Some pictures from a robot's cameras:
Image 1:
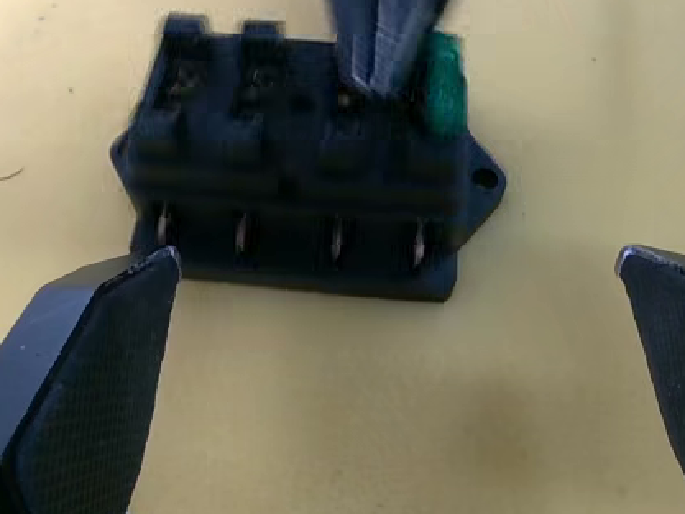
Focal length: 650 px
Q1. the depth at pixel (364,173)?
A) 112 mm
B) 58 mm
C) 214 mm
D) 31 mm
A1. A)

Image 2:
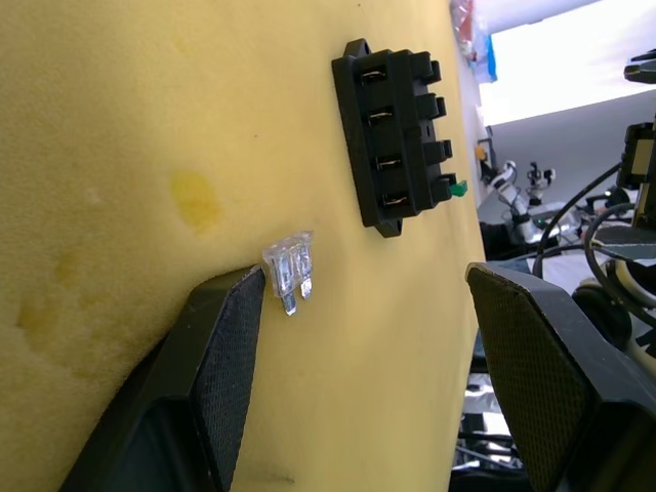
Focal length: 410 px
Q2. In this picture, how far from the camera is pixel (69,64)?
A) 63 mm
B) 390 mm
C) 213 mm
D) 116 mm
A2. A)

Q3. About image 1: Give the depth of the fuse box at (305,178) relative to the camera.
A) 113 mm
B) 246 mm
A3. A)

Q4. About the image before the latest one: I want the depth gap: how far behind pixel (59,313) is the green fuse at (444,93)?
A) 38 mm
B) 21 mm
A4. A)

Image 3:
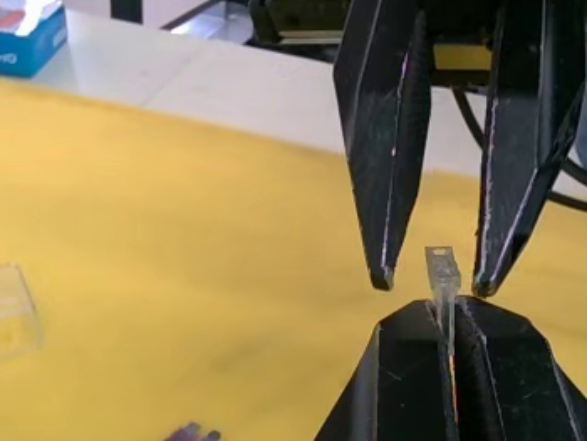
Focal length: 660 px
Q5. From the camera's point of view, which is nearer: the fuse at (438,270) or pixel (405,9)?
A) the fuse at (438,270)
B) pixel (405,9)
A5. A)

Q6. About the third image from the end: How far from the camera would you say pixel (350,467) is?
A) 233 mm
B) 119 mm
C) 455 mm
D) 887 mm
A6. B)

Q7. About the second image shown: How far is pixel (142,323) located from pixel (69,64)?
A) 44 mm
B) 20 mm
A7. A)

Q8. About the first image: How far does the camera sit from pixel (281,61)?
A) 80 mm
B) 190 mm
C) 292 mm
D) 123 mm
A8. D)

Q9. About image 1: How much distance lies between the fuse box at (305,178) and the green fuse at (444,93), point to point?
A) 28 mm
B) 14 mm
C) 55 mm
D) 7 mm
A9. A)

